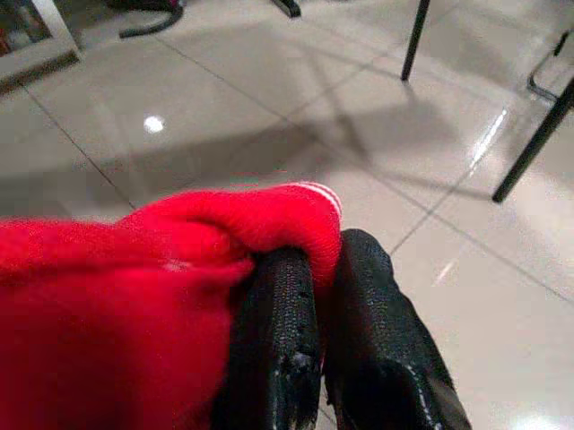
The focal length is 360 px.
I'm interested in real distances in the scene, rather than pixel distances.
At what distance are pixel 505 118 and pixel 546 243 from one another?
0.425m

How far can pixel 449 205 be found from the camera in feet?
3.043

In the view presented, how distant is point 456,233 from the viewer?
884 millimetres

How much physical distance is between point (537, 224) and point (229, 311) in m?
1.033

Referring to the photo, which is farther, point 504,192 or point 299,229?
point 504,192

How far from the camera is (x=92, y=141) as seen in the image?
3.647 feet

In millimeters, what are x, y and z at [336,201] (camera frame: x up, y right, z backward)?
(3, 13, -91)

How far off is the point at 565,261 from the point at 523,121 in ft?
1.508

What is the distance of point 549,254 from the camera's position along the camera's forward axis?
2.768ft

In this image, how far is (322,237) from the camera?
73 millimetres

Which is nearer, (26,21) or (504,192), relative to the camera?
(504,192)

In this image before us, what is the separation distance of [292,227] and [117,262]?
0.032 m

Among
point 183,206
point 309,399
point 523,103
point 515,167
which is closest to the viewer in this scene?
point 309,399

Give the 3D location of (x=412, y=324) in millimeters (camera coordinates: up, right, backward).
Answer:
(-19, 21, -61)

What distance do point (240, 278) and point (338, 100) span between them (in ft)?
3.835

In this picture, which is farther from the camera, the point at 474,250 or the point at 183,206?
the point at 474,250

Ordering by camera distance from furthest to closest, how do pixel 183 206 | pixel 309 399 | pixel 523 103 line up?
pixel 523 103
pixel 183 206
pixel 309 399

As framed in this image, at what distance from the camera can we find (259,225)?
2.89 inches

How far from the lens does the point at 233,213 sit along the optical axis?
0.075 metres

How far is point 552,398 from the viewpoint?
677 mm

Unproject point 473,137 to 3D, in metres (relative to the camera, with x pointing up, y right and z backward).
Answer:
(0.215, 0.545, -1.051)

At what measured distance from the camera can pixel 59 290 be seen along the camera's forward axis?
0.055m

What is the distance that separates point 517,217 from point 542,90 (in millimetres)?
530
